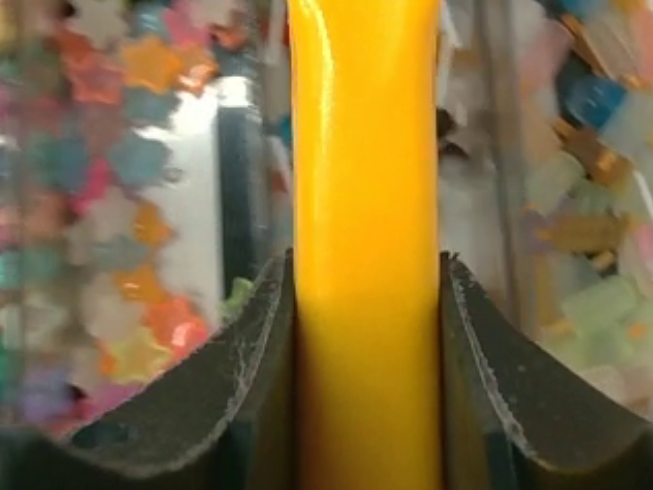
Operator: What's the camera depth reading for the point at x=501, y=298, in centimeters? Round it. Don't use digits.
Robot: thirty-one centimetres
Operator: For this image, determine the depth of the point at x=11, y=327. Report lengths in centimeters. Round it. Don't use digits.
Robot: thirty centimetres
Operator: Along the viewing direction, how far away is the point at x=102, y=13, in centimeters? Round it. Don't use digits.
Robot: thirty-one centimetres
Operator: Distance between the point at x=501, y=298 and the point at x=44, y=319 please
Report lengths in centimeters. Round it. Don't use digits.
Robot: seventeen centimetres
Operator: i need the depth for the point at x=36, y=304
Report lengths in centimeters. Round it. Don't use digits.
Robot: thirty centimetres
Operator: What distance separates the point at x=44, y=319 from the camera, in centimeters? Round it. Don't use digits.
Robot: thirty centimetres
Operator: Give the depth of the point at x=267, y=302 relative to the camera. Report lengths in centimeters. Round it. Don't use digits.
Robot: twelve centimetres
